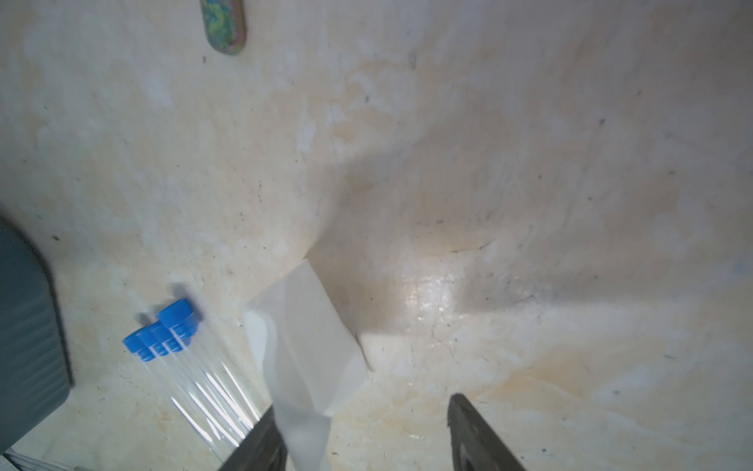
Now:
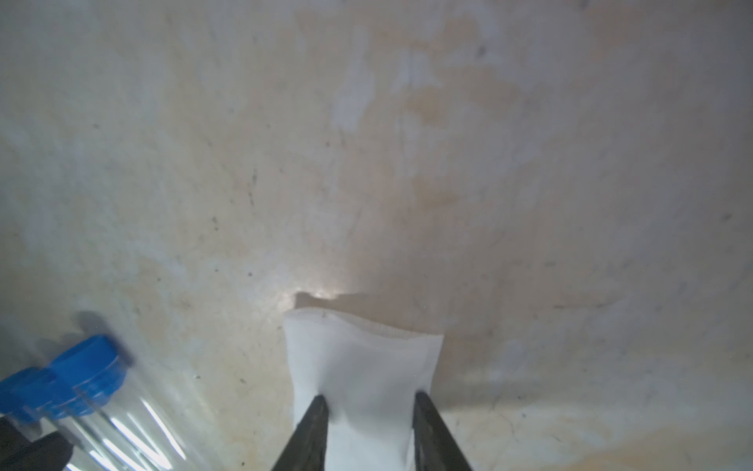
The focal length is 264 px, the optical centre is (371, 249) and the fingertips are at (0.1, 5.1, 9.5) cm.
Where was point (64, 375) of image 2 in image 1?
[164, 321]
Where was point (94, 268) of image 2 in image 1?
[178, 253]
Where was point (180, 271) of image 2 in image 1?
[225, 249]
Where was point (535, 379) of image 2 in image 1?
[455, 309]
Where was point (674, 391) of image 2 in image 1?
[556, 312]
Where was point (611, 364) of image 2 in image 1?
[504, 293]
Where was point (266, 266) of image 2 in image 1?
[273, 241]
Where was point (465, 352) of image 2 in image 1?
[404, 291]
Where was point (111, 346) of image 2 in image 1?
[189, 305]
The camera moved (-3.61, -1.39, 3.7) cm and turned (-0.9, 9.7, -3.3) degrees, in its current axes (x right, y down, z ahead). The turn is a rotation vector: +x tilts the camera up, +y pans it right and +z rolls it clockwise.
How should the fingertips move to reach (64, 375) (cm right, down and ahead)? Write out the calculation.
Match in image 1: (164, 321)
Lens distortion: small
With the camera's turn undone = (164, 321) rotated by (0.9, -9.7, 3.3) degrees = (76, 313)
Parallax in y = 313 - 375 = -62 px
Pixels from centre = 313 - 249 = 64 px
Depth = (focal length * move down - pixels from centre * move ahead) / parallax = (264 * (-1.39) - 64 * 3.7) / (-62) = (-366.96 - 236.8) / (-62) = -603.76 / (-62) = 9.7 cm
Right of the camera ~ -11.4 cm
Down from the camera ~ 4.3 cm
Offset = (right, down, depth) - fingertips = (-11.4, 4.3, 9.7) - (0.1, 5.1, 9.5) = (-11.5, -0.8, 0.2) cm
Would closing now pinch that exact spot? no
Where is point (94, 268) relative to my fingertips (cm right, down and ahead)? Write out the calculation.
Match in image 1: (178, 253)
Lens distortion: small
With the camera's turn undone = (178, 253) rotated by (0.9, -9.7, 3.3) degrees = (99, 235)
Parallax in y = 235 - 268 = -33 px
Pixels from centre = 235 - 249 = -14 px
Depth = (focal length * move down - pixels from centre * move ahead) / parallax = (264 * (-1.39) - (-14) * 3.7) / (-33) = (-366.96 - (-51.8)) / (-33) = -315.16 / (-33) = 9.6 cm
Right of the camera = (x - centre x) * depth / focal length = (94 - 371) * 9.6 / 264 = -10.1 cm
Down from the camera = (y - centre y) * depth / focal length = (268 - 249) * 9.6 / 264 = 0.7 cm
Offset = (right, down, depth) - fingertips = (-10.1, 0.7, 9.6) - (0.1, 5.1, 9.5) = (-10.2, -4.4, 0.1) cm
Would closing now pinch that exact spot? no
